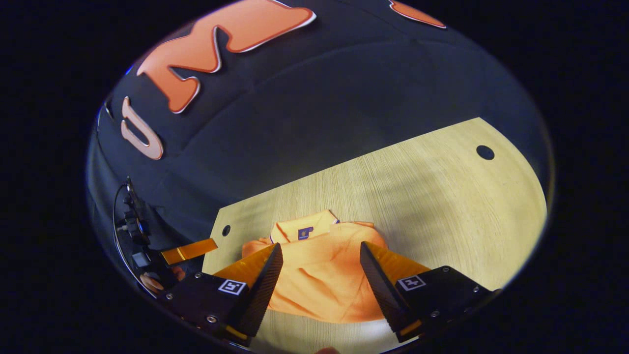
Who is nearer to the camera, pixel (316,98) or pixel (340,71)? Pixel (340,71) is nearer the lens.
Camera distance of pixel (325,113)? Roughly is fine. Around 28 cm.
I want to know how far pixel (231,181) is from pixel (316,98). Roughly is fine. I'd say 39 cm.
Distance of pixel (242,182) relative to pixel (287,163)? Roughly is fine. Estimated: 19 cm.
Give the depth of pixel (287,163) relative to the camera. Roughly is fine. I'd estimate 41 cm.
How far back from the lens is pixel (301,124)? Roughly is fine. It's about 30 cm away.
For this image, determine the depth of pixel (242,182). Roughly is fine. Around 47 cm.
